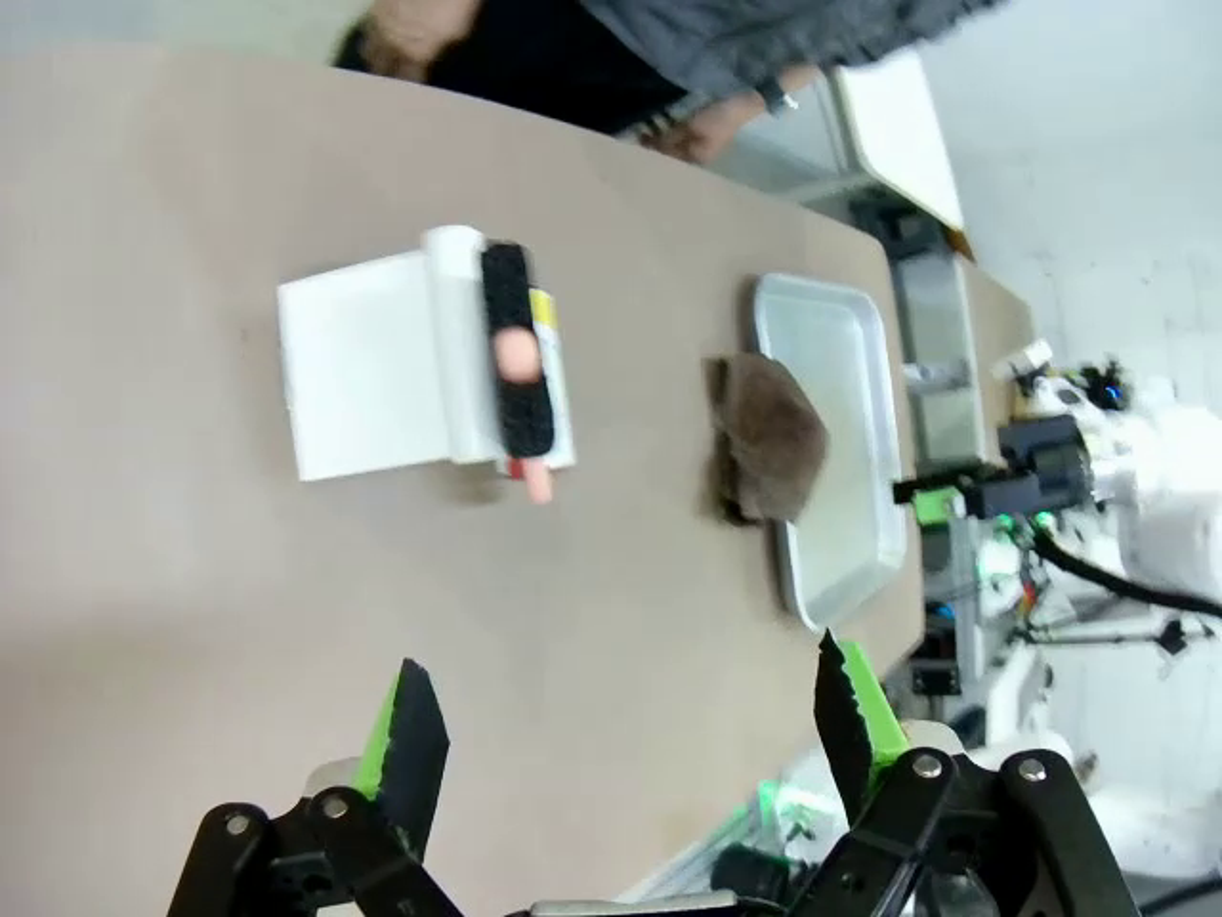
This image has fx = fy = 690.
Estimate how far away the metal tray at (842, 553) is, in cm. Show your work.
Real size ≈ 36.9 cm
Opposite edges: (816, 281), (849, 611)
Size in the image = √((849 - 816)² + (611 - 281)²) = 332 px
Depth = focal length · real size / size in the image = 690 · 36.9 / 332 = 76.7 cm
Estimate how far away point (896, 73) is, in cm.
119.9
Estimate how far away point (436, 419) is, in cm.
31.4
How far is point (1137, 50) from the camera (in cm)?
184.7
